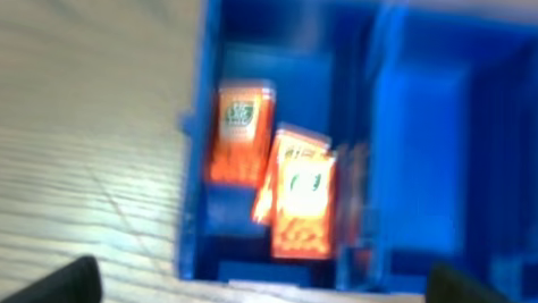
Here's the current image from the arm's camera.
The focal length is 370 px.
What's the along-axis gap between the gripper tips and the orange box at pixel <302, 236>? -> 11 centimeters.
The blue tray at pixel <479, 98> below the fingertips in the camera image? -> No.
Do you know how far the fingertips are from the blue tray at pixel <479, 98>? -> 24 centimeters.
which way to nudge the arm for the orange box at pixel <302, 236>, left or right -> Right.
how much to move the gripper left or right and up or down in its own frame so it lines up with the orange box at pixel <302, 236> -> 2 centimeters right, 8 centimeters down.
